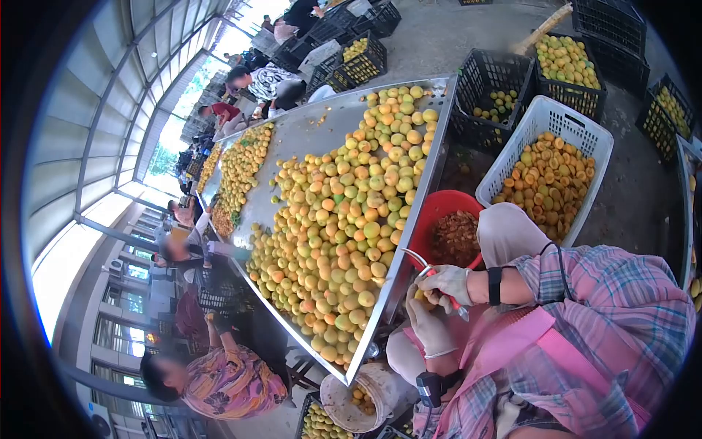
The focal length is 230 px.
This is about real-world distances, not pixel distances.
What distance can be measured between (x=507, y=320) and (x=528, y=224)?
20.0 centimetres

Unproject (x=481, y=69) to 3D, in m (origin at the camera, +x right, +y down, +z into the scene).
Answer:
(0.584, -0.789, 0.859)

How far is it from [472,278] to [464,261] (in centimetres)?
45.8

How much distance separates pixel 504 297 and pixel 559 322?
12.9cm

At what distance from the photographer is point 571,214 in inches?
22.13

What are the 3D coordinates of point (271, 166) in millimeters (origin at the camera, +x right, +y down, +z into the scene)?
(-616, -350, 1298)

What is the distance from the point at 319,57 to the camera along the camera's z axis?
207.2 cm

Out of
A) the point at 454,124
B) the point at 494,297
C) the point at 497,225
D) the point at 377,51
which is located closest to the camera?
the point at 494,297

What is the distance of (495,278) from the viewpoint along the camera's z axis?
0.324 metres

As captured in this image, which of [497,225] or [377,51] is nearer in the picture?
[497,225]

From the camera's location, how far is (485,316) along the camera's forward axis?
1.446ft

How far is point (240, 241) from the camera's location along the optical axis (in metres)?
1.304

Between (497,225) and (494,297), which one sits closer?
(494,297)

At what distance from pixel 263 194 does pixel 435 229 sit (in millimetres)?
1013

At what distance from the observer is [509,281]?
30.7 centimetres

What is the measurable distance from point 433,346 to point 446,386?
0.276ft

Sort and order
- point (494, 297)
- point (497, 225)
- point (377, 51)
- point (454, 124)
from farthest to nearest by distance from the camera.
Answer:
1. point (377, 51)
2. point (454, 124)
3. point (497, 225)
4. point (494, 297)

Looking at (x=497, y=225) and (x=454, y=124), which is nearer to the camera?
(x=497, y=225)

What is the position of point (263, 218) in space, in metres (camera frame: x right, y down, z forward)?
(-0.607, -0.016, 1.186)

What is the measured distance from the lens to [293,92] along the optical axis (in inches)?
69.88

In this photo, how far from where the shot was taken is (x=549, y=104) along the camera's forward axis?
55.5cm

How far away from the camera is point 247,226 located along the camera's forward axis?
1.316 meters

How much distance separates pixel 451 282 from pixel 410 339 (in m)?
0.220
